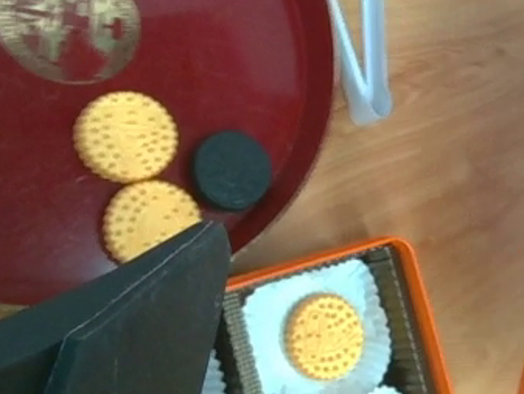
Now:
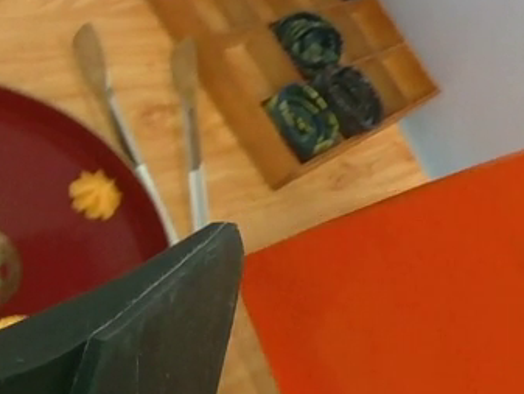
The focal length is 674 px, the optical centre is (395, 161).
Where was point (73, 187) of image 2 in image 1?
out of view
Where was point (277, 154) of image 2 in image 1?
out of view
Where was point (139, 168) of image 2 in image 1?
out of view
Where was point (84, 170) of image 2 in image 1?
out of view
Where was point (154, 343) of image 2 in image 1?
on the gripper
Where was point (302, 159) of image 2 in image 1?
out of view
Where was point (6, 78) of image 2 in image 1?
out of view
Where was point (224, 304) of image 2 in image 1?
on the gripper
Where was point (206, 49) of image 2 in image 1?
out of view
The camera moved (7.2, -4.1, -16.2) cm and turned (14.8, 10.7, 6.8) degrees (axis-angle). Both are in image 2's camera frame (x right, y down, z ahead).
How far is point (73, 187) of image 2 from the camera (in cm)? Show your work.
Match in image 1: out of view, so can't triangulate
Depth: about 56.1 cm
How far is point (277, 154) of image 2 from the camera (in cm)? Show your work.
Match in image 1: out of view, so can't triangulate
Depth: about 70.8 cm
